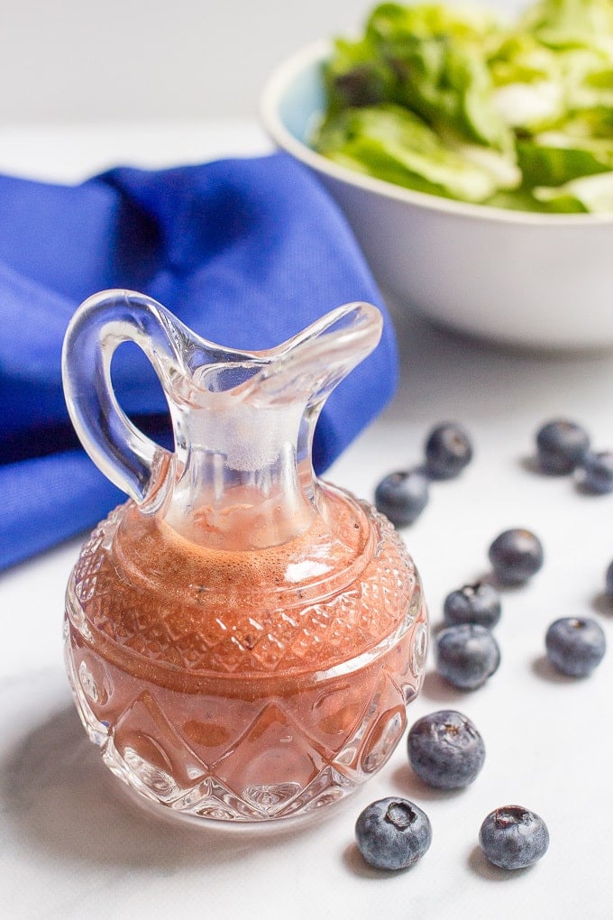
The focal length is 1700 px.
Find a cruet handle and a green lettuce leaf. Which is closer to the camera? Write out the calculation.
Cruet handle: pixel (98, 391), depth ~ 37.4 cm
Green lettuce leaf: pixel (407, 153), depth ~ 57.3 cm
Compare the depths: 37.4 < 57.3
Closer to the camera: cruet handle
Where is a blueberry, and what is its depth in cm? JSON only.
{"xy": [392, 833], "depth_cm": 36.9}
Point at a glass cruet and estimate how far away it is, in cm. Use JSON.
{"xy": [235, 577], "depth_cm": 36.1}
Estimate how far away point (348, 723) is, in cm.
36.6
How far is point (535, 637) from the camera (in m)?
0.45
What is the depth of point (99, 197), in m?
0.56
